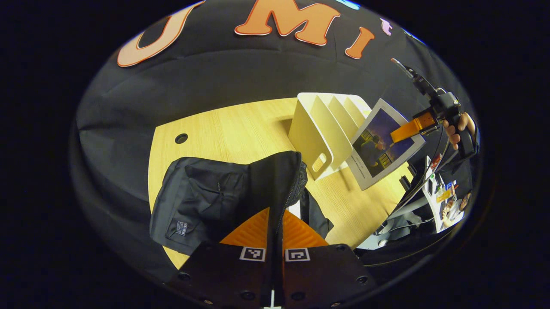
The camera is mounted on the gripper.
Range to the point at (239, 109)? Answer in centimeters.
56.9 cm.
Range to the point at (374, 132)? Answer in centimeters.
28.1 cm.
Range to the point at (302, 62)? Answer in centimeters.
43.9 cm.
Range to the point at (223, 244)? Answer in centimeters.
6.4 cm.
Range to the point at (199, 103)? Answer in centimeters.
46.5 cm.
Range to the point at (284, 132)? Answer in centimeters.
52.1 cm.
